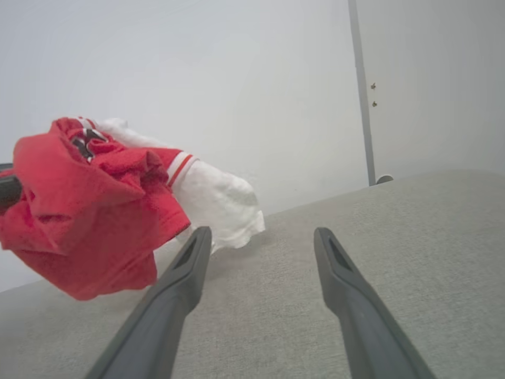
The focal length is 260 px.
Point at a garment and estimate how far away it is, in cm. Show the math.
Pixel: (97, 212)
Edge pixels: (49, 281), (123, 146)
Apparent span = sqrt((123 - 49)^2 + (281 - 146)^2) = 154 px
True span ≈ 11.3 cm
Depth = focal length * true span / apparent span = 260 * 11.3 / 154 = 19.1 cm
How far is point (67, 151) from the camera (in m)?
0.168
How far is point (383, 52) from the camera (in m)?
0.515
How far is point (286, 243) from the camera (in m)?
0.325
